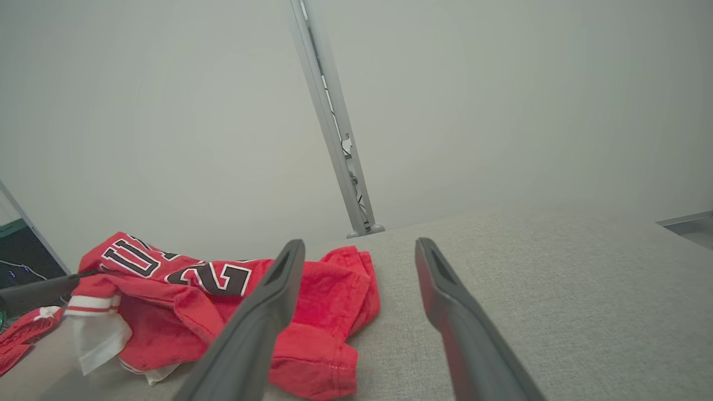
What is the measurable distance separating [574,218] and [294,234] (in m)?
0.618

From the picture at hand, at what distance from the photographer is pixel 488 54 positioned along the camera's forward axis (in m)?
0.572

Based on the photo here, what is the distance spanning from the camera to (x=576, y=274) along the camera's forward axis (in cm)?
25.8

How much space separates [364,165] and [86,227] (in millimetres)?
832

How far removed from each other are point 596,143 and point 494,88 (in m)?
0.288

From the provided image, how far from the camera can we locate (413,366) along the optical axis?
21.5 cm

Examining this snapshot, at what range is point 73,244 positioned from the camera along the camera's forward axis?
80.3 centimetres

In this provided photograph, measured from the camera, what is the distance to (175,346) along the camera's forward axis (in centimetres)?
25.3

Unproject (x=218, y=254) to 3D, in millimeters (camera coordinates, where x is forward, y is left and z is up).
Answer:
(799, 405, -91)

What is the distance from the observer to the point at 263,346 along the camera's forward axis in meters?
0.069

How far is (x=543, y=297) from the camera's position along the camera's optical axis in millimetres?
243

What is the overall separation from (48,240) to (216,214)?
567 millimetres

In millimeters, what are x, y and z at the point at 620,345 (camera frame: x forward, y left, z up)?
(188, -190, -88)

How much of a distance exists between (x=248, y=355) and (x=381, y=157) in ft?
2.152

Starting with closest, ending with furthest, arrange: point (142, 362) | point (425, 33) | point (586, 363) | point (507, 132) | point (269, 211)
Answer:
point (586, 363) → point (142, 362) → point (425, 33) → point (507, 132) → point (269, 211)

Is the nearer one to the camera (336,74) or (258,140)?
(336,74)

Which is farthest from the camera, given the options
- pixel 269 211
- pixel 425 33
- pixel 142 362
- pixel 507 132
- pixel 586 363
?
pixel 269 211

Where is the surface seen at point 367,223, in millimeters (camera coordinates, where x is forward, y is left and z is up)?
(767, -33, 1)

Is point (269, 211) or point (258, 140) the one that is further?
point (269, 211)

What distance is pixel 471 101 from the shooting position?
0.613 metres

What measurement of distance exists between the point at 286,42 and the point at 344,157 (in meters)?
0.276

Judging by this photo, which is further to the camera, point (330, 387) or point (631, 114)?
point (631, 114)

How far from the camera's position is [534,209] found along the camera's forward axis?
0.399 m
